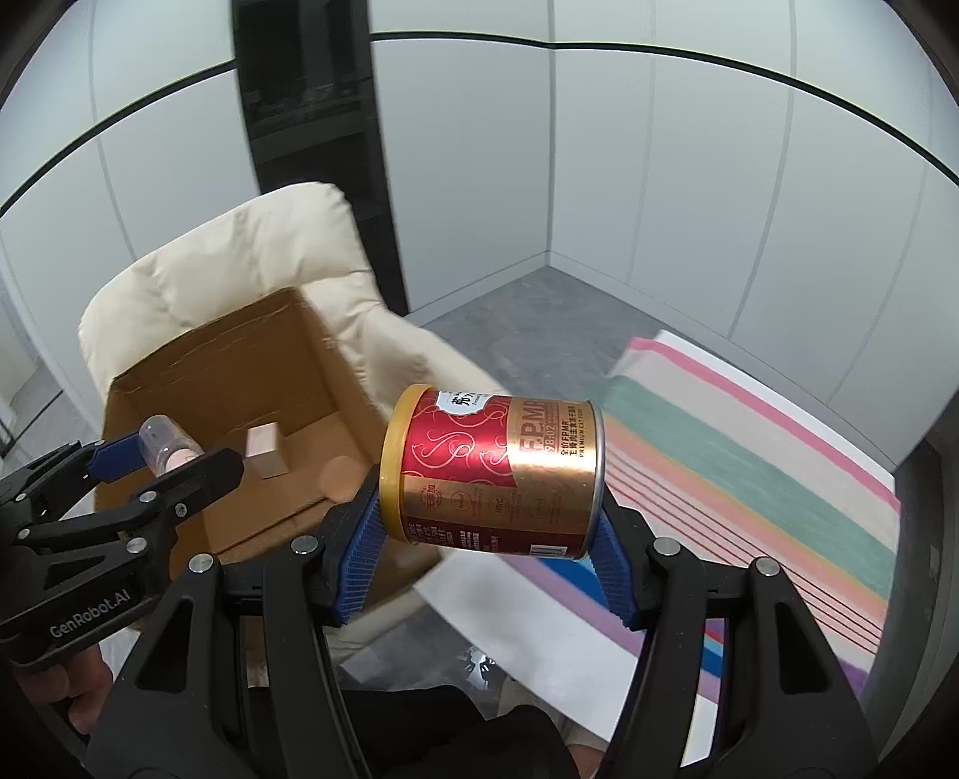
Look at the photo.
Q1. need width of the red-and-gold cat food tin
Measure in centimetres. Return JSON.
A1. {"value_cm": 6.0}

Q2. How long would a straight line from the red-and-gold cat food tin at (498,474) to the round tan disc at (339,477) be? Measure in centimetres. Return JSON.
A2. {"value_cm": 38.1}

